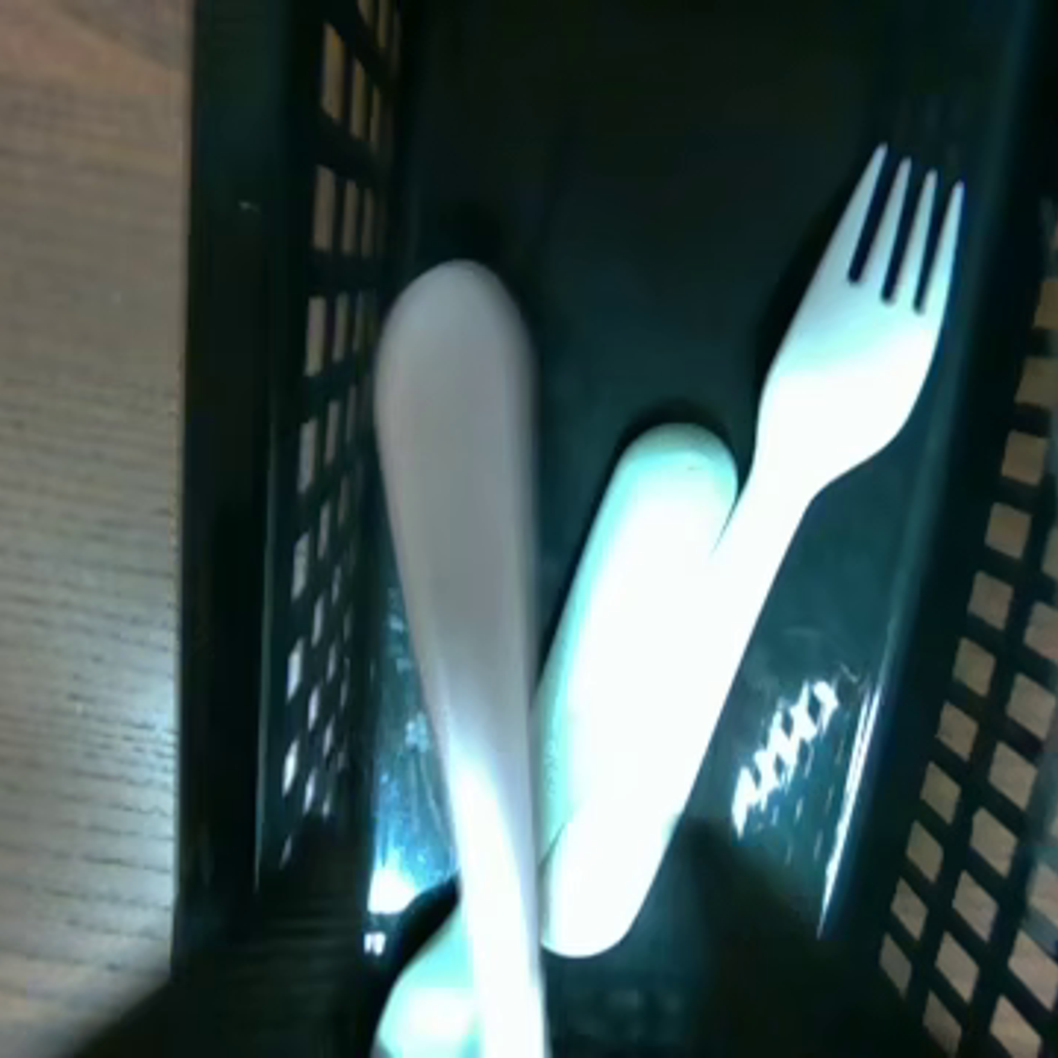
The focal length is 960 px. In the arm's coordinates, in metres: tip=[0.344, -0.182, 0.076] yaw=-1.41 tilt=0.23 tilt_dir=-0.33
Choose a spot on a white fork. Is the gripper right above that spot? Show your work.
White fork: pixel (827, 427)
Where the gripper would land: (447, 603)
Offset right in the picture ≈ 0.064 m
Offset up in the picture ≈ 0.033 m
Picture right, in the arm's axes = (cos(yaw), sin(yaw)) = (cos(-1.41), sin(-1.41)) = (0.160, -0.987)
Picture up, in the arm's axes = (-sin(yaw), cos(yaw)) = (0.987, 0.160)
Move = offset right * picture right + offset up * picture up = 0.064 * (0.160, -0.987) + 0.033 * (0.987, 0.160) = (0.043, -0.058) m
New position = tip + move = (0.344, -0.182) + (0.043, -0.058) = (0.387, -0.240) m
Length of the move = sqrt(0.043^2 + (-0.058)^2) = 0.072 m
Lined up (within 0.02 m)? 0.072 >= 0.02, so no
